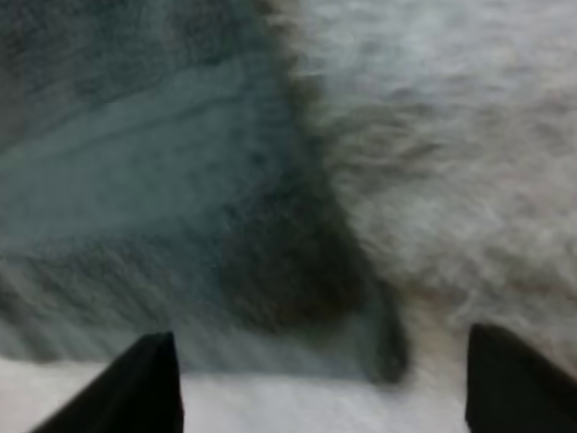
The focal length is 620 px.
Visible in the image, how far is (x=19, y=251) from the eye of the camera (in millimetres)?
174

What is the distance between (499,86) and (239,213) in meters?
0.054

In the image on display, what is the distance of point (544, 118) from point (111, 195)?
0.093m

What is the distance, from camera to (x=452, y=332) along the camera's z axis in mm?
111

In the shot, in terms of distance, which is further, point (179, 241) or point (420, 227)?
point (179, 241)

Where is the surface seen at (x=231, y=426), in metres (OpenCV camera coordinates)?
(-0.015, 0.056, 0.168)

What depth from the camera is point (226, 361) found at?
15.1 centimetres

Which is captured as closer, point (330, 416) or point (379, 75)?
point (379, 75)

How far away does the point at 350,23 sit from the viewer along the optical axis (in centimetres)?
9.7

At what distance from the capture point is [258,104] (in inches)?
4.50

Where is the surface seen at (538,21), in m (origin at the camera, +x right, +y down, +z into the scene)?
(0.032, -0.025, 0.082)

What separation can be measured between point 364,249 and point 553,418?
1.77 inches

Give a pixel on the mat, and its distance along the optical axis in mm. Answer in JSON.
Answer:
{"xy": [472, 125], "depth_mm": 93}

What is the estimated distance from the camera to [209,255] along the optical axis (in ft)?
0.432

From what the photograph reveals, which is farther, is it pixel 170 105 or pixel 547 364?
pixel 170 105

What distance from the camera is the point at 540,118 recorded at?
87 millimetres

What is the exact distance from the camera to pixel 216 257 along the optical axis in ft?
0.429
